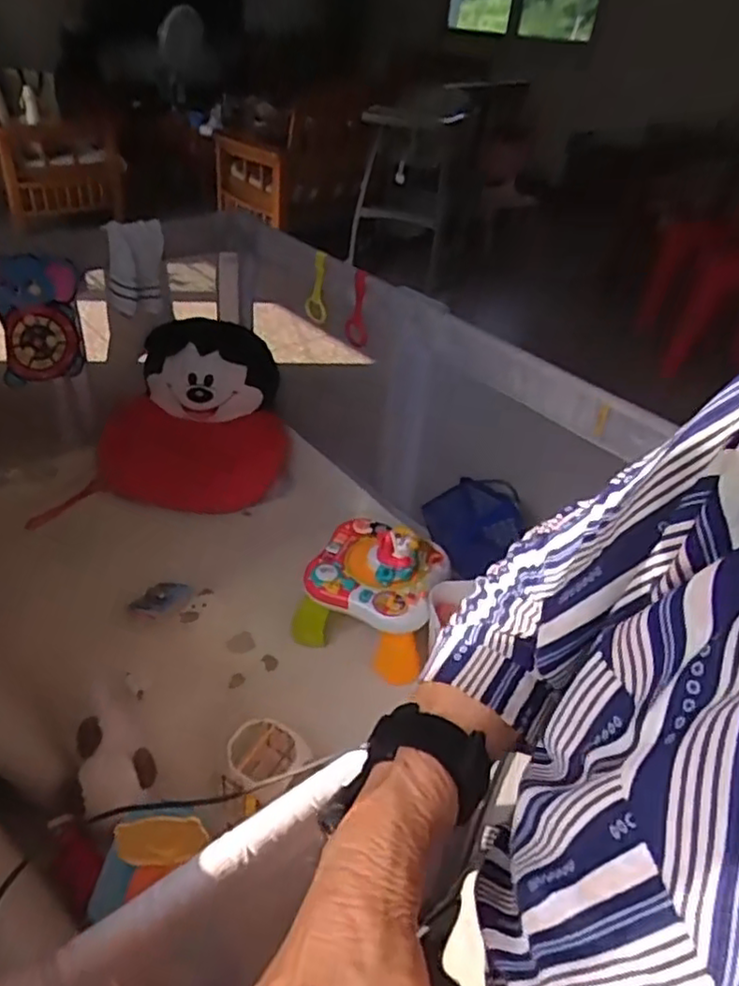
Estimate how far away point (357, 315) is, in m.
1.454
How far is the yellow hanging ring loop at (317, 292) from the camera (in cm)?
151.9
